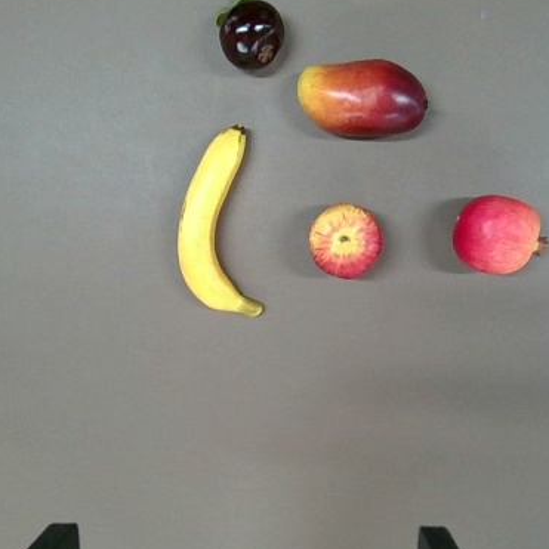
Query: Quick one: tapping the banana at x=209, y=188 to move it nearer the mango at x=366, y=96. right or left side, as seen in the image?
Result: left
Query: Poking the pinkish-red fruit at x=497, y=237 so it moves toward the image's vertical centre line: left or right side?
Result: right
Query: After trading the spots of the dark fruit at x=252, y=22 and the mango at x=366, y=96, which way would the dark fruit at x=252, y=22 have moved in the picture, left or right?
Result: right
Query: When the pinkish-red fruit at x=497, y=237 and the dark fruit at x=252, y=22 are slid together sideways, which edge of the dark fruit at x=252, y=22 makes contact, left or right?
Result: right
